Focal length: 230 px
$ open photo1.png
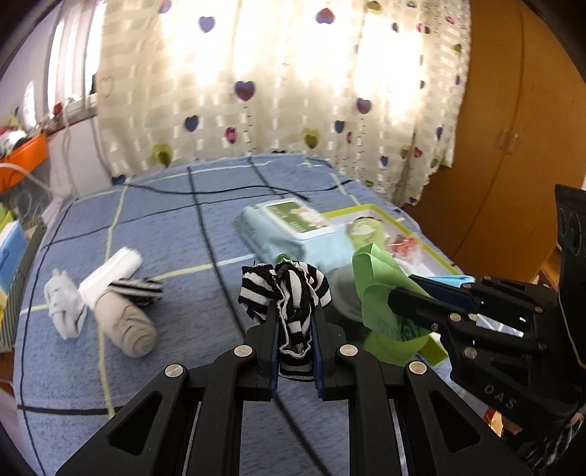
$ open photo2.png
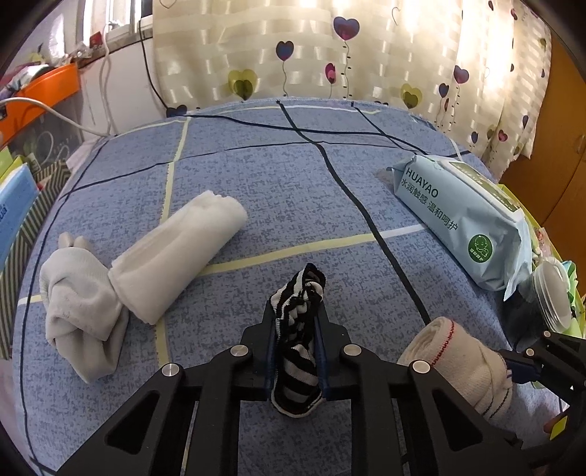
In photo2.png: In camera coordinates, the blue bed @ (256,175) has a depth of 0.210 m.
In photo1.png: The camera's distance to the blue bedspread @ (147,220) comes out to 0.336 m.
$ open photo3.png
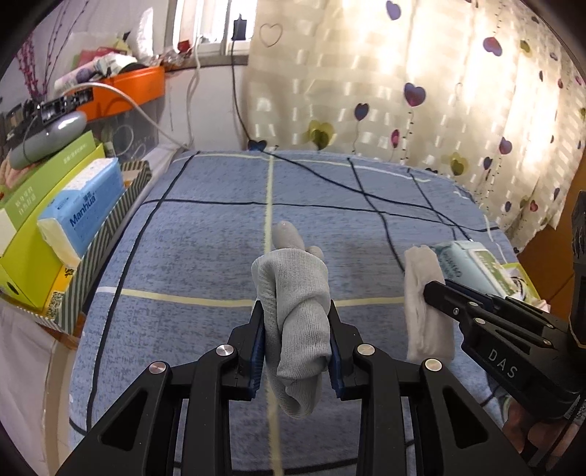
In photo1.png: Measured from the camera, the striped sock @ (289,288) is 0.109 m away.
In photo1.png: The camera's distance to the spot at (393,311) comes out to 0.133 m.
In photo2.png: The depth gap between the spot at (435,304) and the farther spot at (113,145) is 0.117 m.
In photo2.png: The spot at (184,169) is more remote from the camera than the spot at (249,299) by 0.076 m.
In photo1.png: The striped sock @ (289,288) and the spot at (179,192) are 0.414 m apart.
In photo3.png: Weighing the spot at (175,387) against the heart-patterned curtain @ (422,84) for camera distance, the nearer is the spot at (175,387).
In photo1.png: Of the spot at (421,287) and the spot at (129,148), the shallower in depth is the spot at (421,287).
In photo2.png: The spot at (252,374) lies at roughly 0.070 m from the camera.
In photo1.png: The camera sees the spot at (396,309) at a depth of 0.130 m.
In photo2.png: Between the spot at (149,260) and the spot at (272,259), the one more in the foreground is the spot at (149,260).
